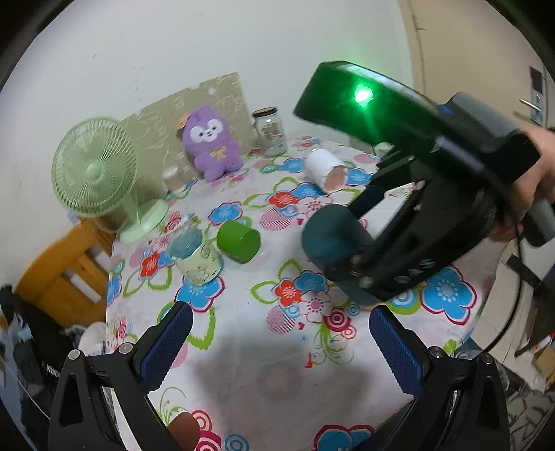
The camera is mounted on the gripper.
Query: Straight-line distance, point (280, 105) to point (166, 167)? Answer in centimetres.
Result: 44.6 centimetres.
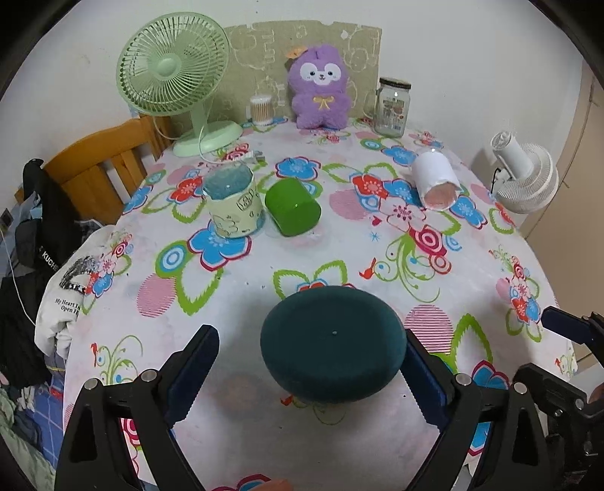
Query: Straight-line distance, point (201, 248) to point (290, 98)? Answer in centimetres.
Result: 48.6 centimetres.
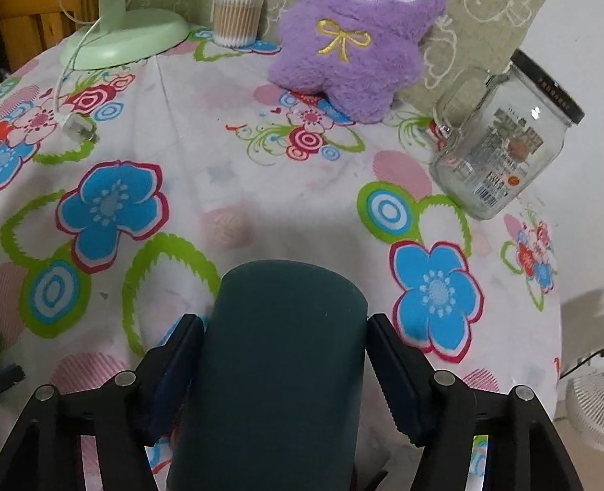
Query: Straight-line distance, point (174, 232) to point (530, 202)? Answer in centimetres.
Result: 40.2 centimetres.
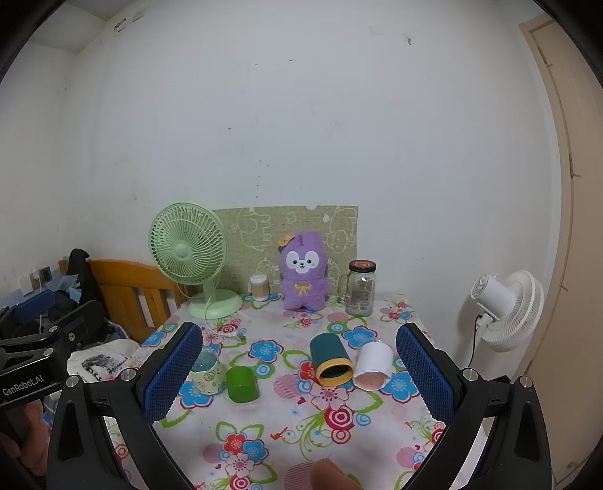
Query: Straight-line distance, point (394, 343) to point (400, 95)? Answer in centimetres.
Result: 73.3 centimetres.
